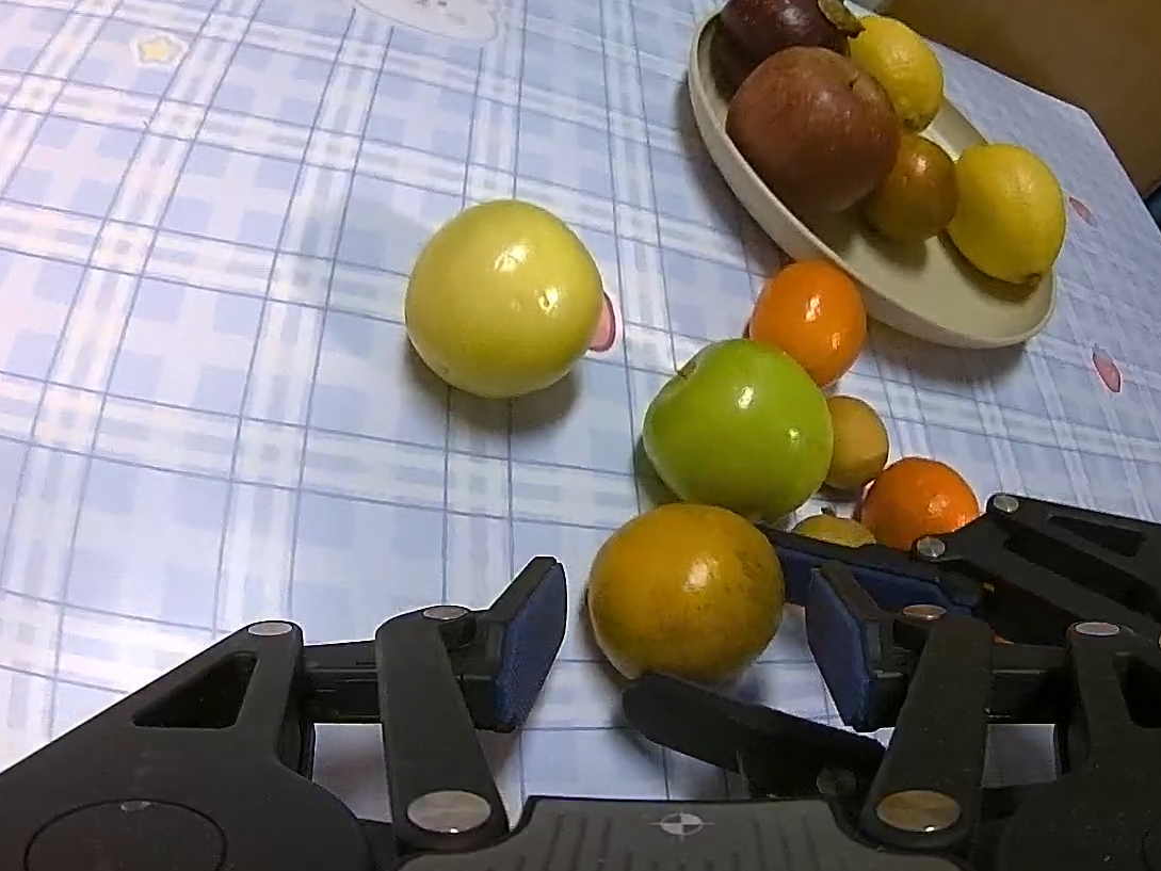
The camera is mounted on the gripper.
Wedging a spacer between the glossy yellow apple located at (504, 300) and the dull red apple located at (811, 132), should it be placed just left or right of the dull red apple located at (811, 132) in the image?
left

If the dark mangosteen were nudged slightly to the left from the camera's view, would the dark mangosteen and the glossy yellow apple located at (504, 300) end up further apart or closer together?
closer together

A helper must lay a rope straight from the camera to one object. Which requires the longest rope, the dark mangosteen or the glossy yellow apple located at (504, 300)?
the dark mangosteen

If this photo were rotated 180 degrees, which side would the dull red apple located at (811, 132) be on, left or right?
left

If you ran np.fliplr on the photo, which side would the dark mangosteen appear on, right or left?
left

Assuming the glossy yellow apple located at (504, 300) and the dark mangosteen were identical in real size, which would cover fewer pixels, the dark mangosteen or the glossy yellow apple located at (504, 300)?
the dark mangosteen

